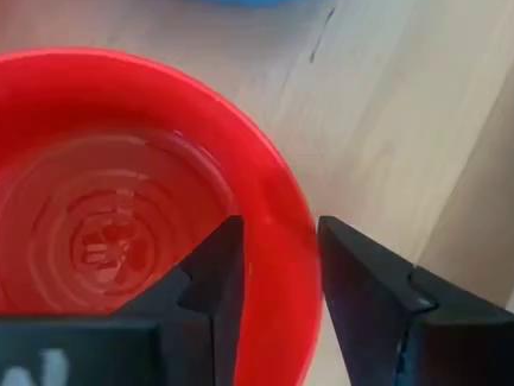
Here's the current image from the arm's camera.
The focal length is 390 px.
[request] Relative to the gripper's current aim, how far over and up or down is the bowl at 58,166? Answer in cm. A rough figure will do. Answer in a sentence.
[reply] The planar move that aligns the end effector with the bowl at 58,166 is 7 cm to the left and 1 cm up.
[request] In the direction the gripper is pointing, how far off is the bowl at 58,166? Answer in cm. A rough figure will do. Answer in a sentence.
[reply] The bowl at 58,166 lies ahead of the gripper tips, along the gripper axis, by 3 cm.
